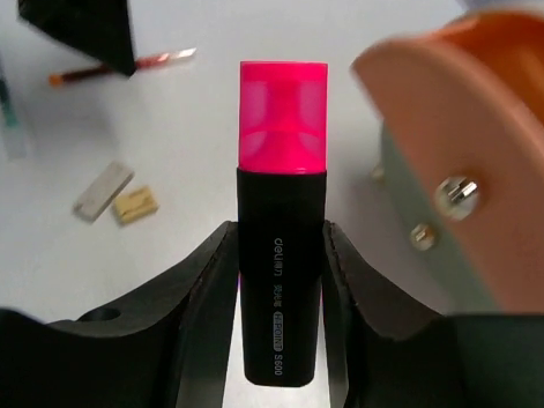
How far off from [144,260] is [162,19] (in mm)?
269

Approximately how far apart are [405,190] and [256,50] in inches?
9.27

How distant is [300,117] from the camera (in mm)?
129

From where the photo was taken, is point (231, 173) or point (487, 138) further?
point (231, 173)

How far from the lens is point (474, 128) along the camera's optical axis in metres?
0.21

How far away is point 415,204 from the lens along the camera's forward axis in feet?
1.21

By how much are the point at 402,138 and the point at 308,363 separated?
0.515 feet

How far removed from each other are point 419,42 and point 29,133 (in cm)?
34.9

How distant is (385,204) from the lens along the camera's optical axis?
44.3cm

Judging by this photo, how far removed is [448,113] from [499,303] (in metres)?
0.10

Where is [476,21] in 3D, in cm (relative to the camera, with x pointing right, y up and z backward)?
(12.3, 11.0, -25.9)

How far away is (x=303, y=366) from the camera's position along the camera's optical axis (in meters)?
0.15

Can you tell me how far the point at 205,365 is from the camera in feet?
0.28

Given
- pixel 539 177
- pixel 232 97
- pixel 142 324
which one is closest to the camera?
pixel 142 324

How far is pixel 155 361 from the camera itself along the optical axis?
5.8 cm

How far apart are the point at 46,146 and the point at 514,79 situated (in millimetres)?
377

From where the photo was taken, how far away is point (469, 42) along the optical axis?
0.866 feet

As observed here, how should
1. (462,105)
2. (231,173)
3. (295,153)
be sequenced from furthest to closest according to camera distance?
(231,173) > (462,105) > (295,153)

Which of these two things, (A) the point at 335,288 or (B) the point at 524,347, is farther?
(A) the point at 335,288

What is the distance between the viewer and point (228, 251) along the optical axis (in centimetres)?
12.0

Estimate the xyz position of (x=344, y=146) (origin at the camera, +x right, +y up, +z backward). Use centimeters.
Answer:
(7.6, 6.0, -46.3)

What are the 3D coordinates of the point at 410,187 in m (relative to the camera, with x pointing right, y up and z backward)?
(0.115, 0.013, -0.367)

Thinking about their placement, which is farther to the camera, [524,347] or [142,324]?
[142,324]
